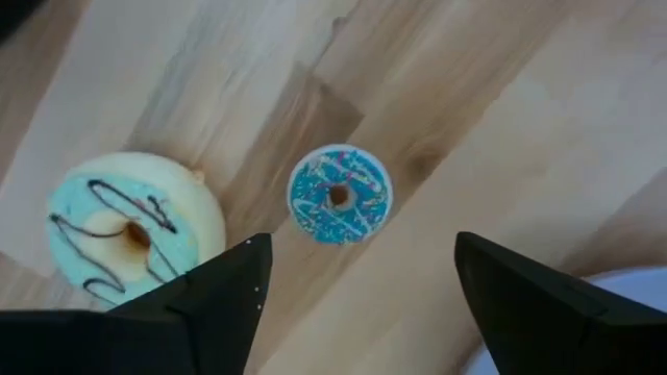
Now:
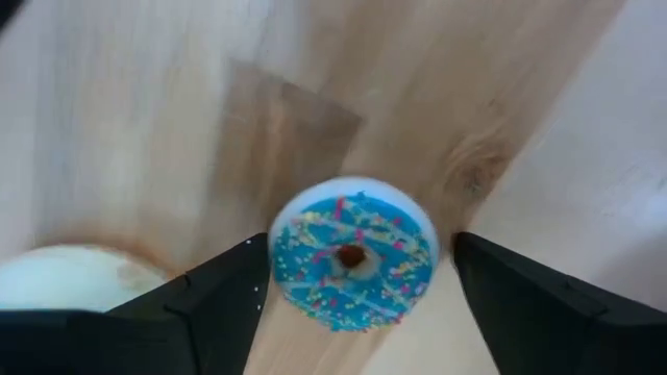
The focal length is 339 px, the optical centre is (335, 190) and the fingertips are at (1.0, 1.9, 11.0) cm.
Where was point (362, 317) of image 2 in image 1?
[339, 231]
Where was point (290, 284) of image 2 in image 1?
[300, 201]
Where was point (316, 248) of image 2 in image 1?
[322, 179]
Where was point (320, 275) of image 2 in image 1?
[319, 200]
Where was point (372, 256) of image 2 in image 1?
[352, 196]
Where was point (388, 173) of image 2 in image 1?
[372, 150]
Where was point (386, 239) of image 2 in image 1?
[364, 180]
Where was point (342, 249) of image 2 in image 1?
[334, 189]
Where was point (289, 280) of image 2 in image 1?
[301, 198]
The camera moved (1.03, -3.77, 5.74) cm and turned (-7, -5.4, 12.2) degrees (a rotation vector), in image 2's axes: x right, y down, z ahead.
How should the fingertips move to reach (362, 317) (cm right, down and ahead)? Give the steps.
In image 1: (339, 231)
Lens distortion: small
With the camera's turn undone = (339, 231) rotated by (7, 5.4, -12.2) degrees = (375, 185)
Disparity in y = 185 - 317 = -132 px
Pixels from centre = 185 - 190 = -5 px
Depth = (focal length * move down - pixels from centre * move ahead) / disparity = (339 * (-3.77) - (-5) * 5.74) / (-132) = (-1278.03 - (-28.7)) / (-132) = -1249.33 / (-132) = 9.5 cm
Right of the camera = (x - centre x) * depth / focal length = (362 - 335) * 9.5 / 339 = 0.8 cm
Down from the camera = (y - centre y) * depth / focal length = (317 - 190) * 9.5 / 339 = 3.6 cm
Offset = (right, down, depth) - fingertips = (0.8, 3.6, 9.5) - (1.0, 1.9, 11.0) = (-0.2, 1.7, -1.5) cm
Between the fingers? maybe
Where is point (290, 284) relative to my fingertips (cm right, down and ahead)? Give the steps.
In image 1: (300, 201)
Lens distortion: small
With the camera's turn undone = (300, 201) rotated by (7, 5.4, -12.2) degrees = (331, 164)
Disparity in y = 164 - 284 = -120 px
Pixels from centre = 164 - 190 = -26 px
Depth = (focal length * move down - pixels from centre * move ahead) / disparity = (339 * (-3.77) - (-26) * 5.74) / (-120) = (-1278.03 - (-149.24)) / (-120) = -1128.79 / (-120) = 9.4 cm
Right of the camera = (x - centre x) * depth / focal length = (290 - 335) * 9.4 / 339 = -1.2 cm
Down from the camera = (y - centre y) * depth / focal length = (284 - 190) * 9.4 / 339 = 2.6 cm
Offset = (right, down, depth) - fingertips = (-1.2, 2.6, 9.4) - (1.0, 1.9, 11.0) = (-2.2, 0.7, -1.6) cm
Between the fingers? maybe
